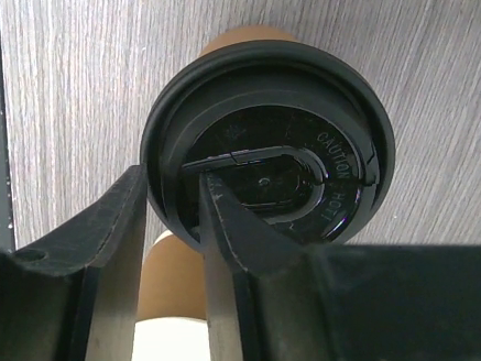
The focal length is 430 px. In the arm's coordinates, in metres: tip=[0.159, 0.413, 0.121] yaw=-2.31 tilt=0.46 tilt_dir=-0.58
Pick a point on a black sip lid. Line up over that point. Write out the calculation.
Black sip lid: pixel (287, 164)
Spot straight below the gripper: (170, 181)
Error right in the image ≈ 0.039 m
Error up in the image ≈ 0.008 m
Image right, in the arm's axes = (cos(yaw), sin(yaw)) = (cos(-2.31), sin(-2.31)) = (-0.674, -0.739)
Image up, in the arm's axes = (-sin(yaw), cos(yaw)) = (0.739, -0.674)
Move = error right · image right + error up · image up = 0.039 · (-0.674, -0.739) + 0.008 · (0.739, -0.674) = (-0.020, -0.034) m
Target = tip + move = (0.159, 0.413) + (-0.020, -0.034) = (0.139, 0.379) m
Distance to move = √((-0.020)² + (-0.034)²) = 0.039 m
Lined up before moving (within 0.02 m)? 0.039 ≥ 0.02, so no
